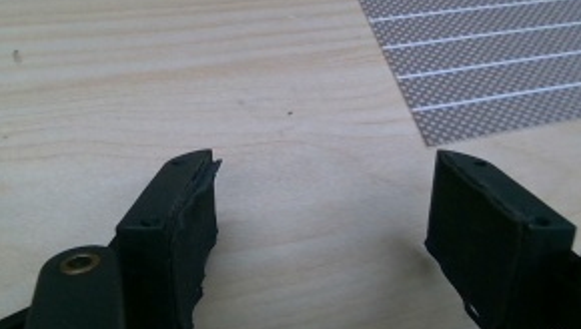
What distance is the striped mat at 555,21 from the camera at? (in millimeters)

The camera is 154 mm from the striped mat at 555,21.

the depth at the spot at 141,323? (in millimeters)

The depth is 70 mm.

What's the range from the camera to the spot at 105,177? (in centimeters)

That's 11.3 cm.

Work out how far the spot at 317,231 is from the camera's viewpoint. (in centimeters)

11.0 cm or so.

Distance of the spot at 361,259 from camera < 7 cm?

No.

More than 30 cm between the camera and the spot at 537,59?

No.

